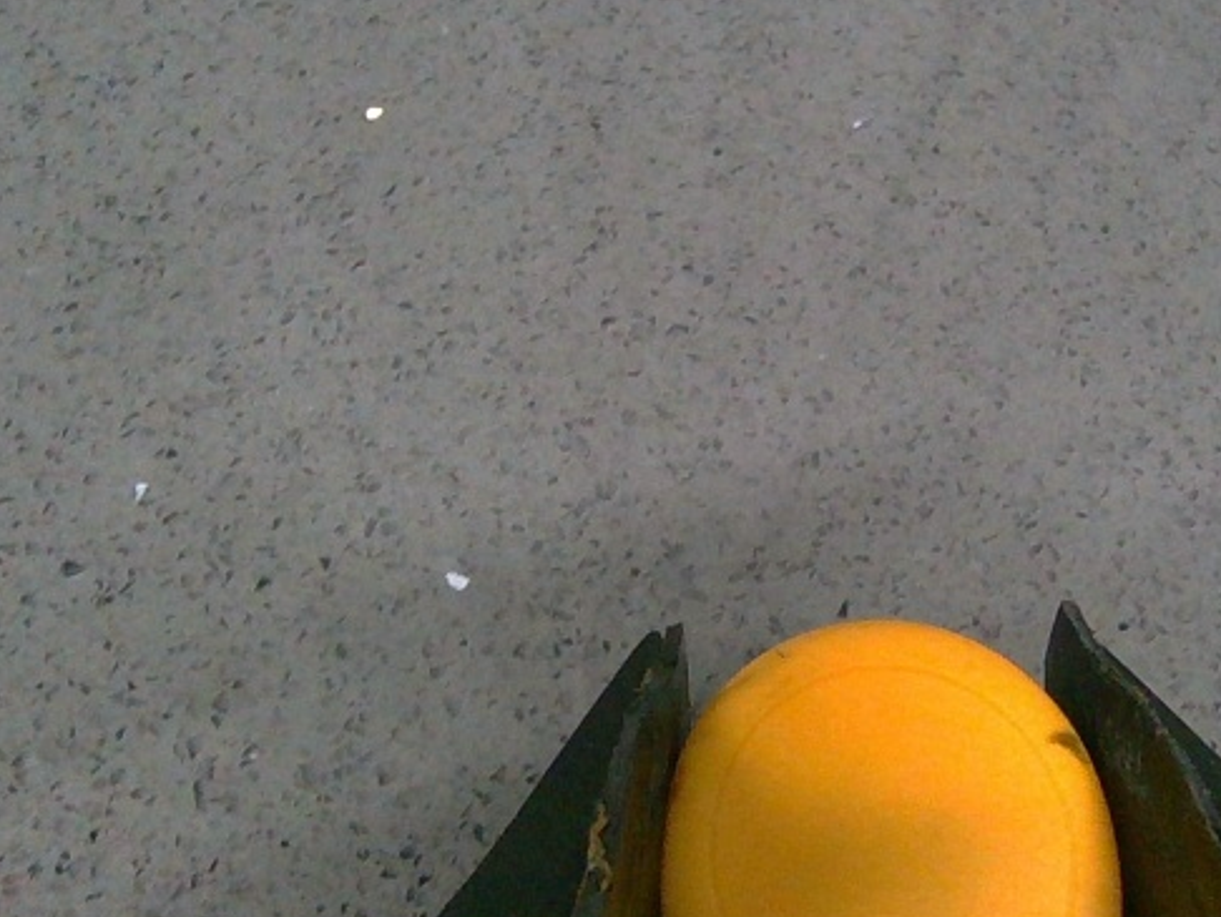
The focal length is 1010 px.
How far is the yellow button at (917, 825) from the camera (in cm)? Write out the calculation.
True span ≈ 3.4 cm
Edge pixels: (669, 825), (1109, 825)
Apparent span = 1109 - 669 = 440 px
Distance from the camera = focal length × true span / apparent span = 1010 × 3.4 / 440 = 7.8 cm
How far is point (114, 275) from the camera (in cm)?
19.4
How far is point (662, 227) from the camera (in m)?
0.223
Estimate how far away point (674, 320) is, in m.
0.209
